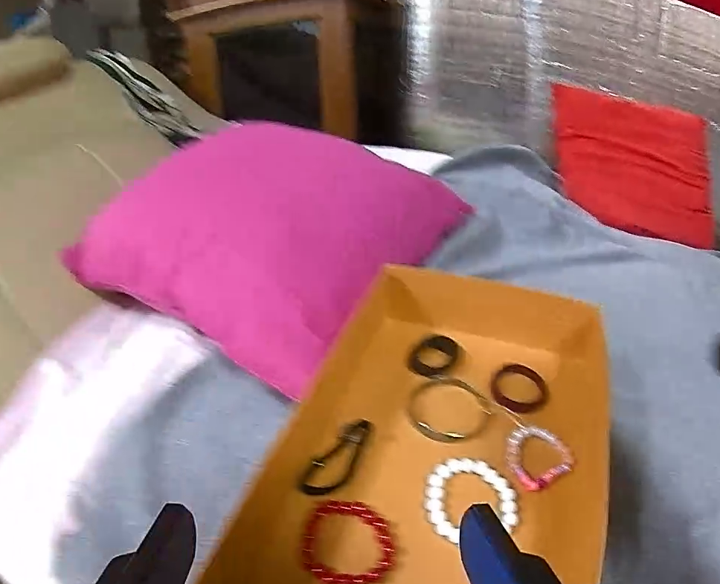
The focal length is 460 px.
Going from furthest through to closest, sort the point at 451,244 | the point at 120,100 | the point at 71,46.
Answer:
the point at 71,46
the point at 120,100
the point at 451,244

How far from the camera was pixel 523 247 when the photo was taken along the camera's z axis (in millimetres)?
642

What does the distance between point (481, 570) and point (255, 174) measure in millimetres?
470

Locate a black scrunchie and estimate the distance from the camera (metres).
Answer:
[434, 354], 0.399 metres

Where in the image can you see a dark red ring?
[521, 386]

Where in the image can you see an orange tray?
(473,290)

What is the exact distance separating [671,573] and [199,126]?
1.014 metres

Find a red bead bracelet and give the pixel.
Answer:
(348, 543)

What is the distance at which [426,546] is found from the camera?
0.249m

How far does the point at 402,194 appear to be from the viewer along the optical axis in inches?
20.68

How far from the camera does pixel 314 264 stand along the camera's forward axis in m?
0.399

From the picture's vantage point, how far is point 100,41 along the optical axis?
138.98 inches

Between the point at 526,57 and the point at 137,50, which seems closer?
the point at 526,57

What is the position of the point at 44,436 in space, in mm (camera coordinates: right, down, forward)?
(-305, 125, 347)

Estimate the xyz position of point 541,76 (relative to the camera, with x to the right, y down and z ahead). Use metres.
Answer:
(0.454, -0.564, 0.997)

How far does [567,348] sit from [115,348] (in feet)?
1.562

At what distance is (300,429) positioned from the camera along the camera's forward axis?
0.285m

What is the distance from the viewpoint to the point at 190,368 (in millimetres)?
399

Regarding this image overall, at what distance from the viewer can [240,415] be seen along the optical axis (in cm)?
35.3

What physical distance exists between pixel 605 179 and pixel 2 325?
109.0 cm

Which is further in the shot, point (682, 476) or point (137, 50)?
point (137, 50)

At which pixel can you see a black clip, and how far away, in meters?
(336, 466), 0.304 meters

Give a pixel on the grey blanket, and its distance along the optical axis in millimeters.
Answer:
(696,477), 279 millimeters
